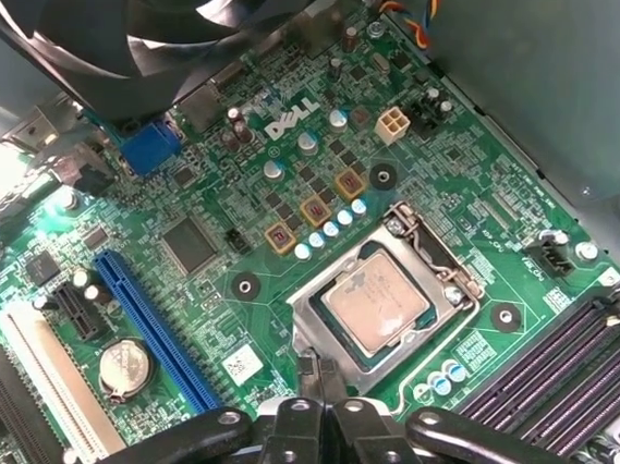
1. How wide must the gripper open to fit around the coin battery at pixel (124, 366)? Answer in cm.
2.3
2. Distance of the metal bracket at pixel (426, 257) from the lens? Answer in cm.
17.0
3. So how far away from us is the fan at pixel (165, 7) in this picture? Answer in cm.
10.2
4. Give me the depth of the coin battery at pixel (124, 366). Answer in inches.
6.4
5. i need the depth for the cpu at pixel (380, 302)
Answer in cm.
16.4
